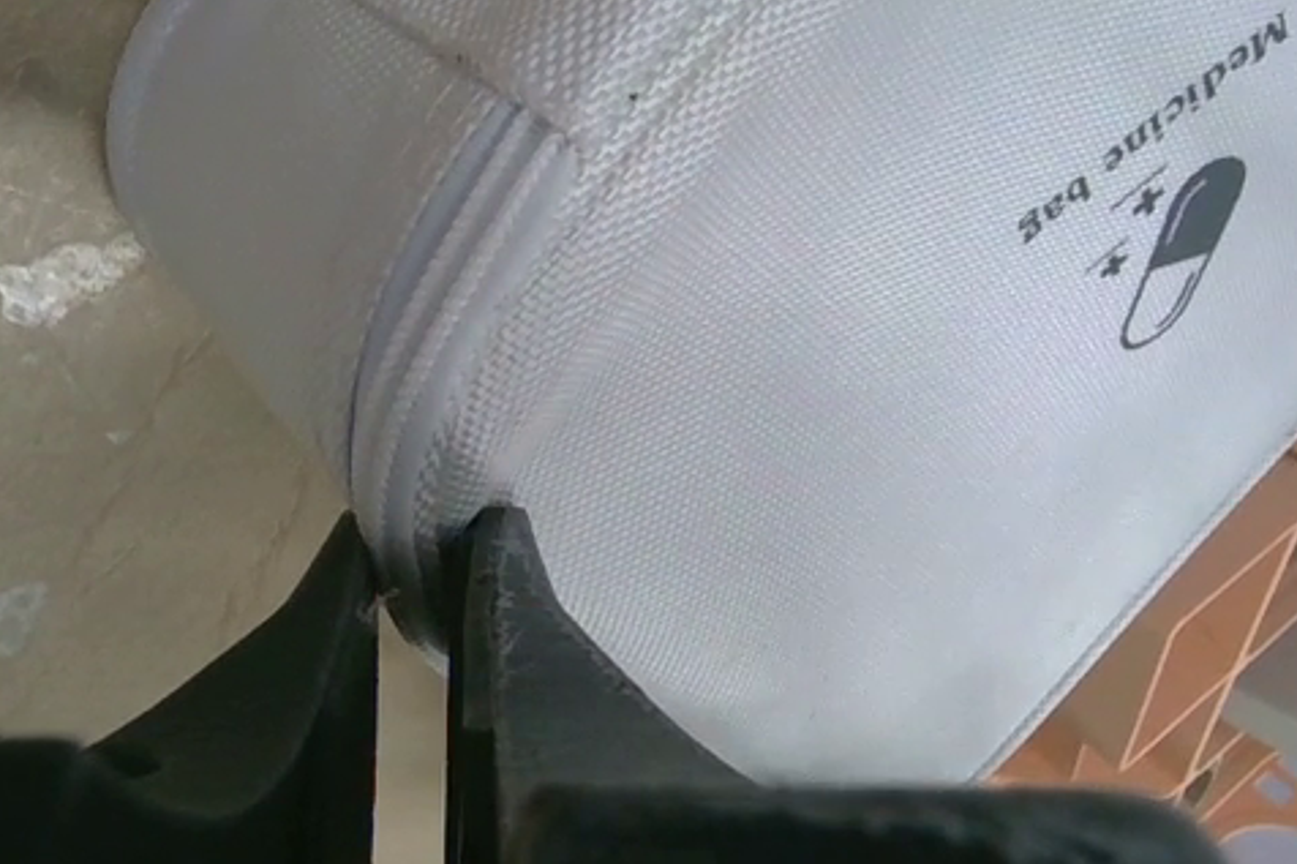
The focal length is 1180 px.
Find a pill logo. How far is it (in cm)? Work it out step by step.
Location: (1205, 200)
Opposite edges: (1138, 348), (1225, 156)
Size in the image = √((1225 - 1138)² + (348 - 156)²) = 211 px
Real size ≈ 3.4 cm
Distance = focal length × real size / size in the image = 1180 × 3.4 / 211 = 19.0 cm
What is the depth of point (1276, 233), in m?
0.203
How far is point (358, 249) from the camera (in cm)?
12.2
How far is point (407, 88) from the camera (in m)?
0.122
